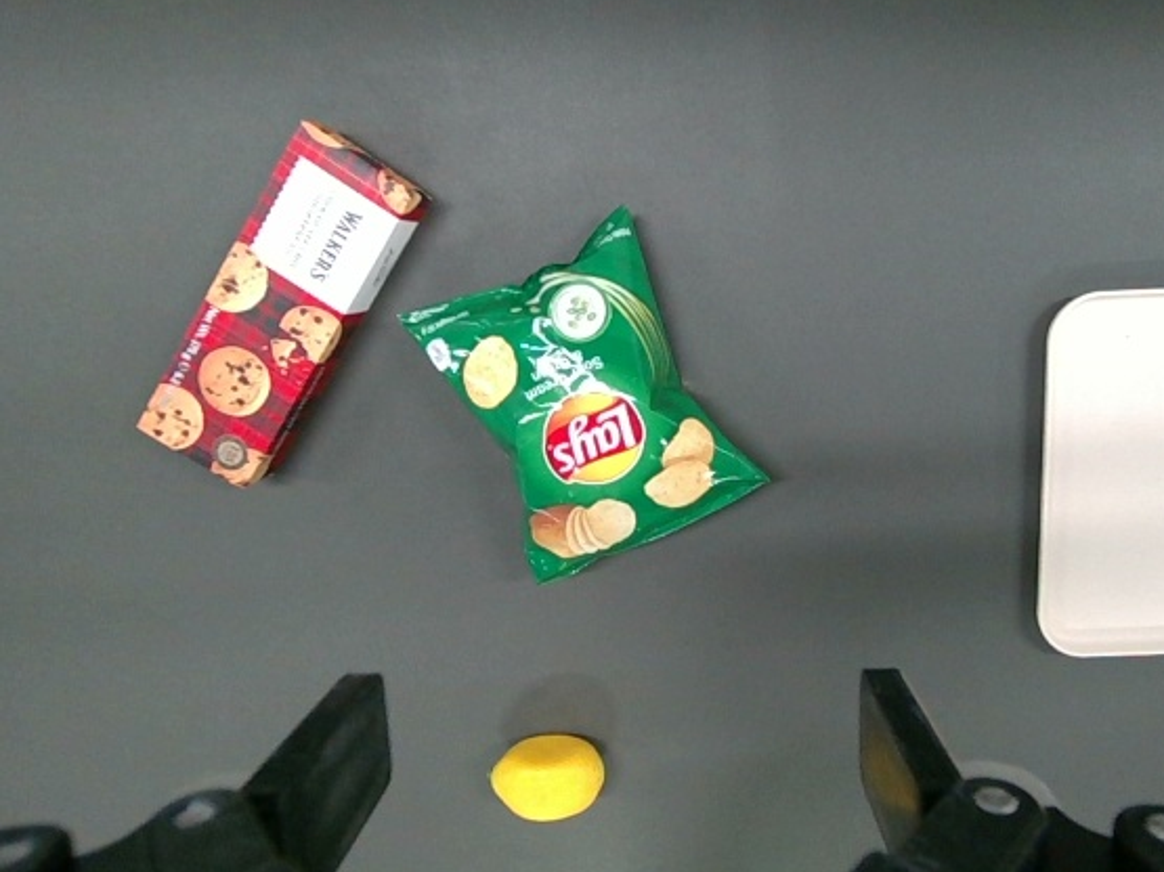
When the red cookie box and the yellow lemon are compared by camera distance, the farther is the yellow lemon.
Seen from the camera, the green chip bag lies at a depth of 0.493 m.
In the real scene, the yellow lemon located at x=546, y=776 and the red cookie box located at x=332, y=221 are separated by 0.388 m, point to point.
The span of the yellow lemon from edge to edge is 0.077 m.
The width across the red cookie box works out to 0.084 m.
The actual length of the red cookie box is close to 0.222 m.
